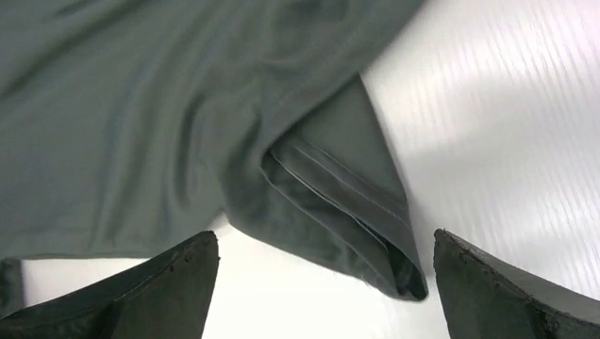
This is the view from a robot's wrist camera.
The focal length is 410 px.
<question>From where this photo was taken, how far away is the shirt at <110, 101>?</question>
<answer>Roughly 28.2 cm</answer>
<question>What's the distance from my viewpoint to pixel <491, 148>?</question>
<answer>Roughly 19.0 cm</answer>
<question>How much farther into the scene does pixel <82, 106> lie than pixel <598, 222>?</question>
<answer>Roughly 11.7 cm</answer>
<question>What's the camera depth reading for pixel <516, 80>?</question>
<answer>Roughly 18.2 cm</answer>
